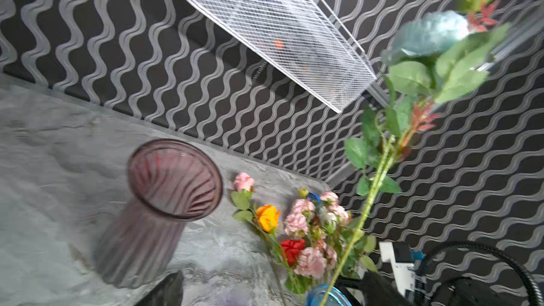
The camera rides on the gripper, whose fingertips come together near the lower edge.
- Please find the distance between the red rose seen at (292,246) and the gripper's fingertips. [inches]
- 17.6 inches
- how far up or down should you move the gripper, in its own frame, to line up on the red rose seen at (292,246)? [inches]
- 12.2 inches down
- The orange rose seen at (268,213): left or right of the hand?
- left
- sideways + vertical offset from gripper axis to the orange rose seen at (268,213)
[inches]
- 0.7 inches left / 9.5 inches down
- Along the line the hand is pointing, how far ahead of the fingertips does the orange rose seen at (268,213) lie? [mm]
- 357 millimetres
